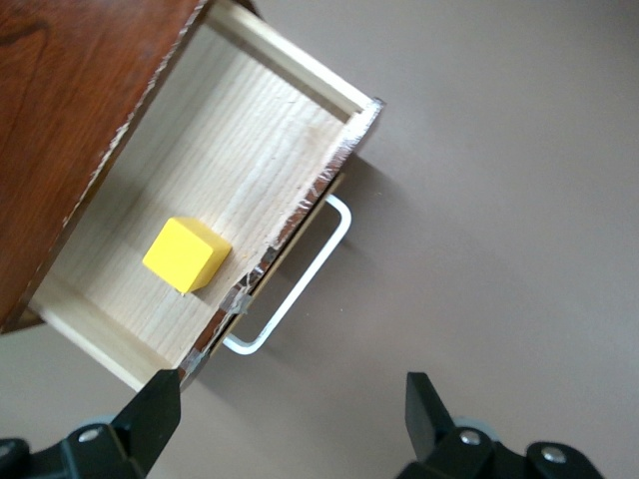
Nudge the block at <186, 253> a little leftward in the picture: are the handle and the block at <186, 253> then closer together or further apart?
further apart
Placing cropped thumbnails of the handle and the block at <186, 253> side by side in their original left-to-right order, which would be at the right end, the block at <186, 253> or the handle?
the handle
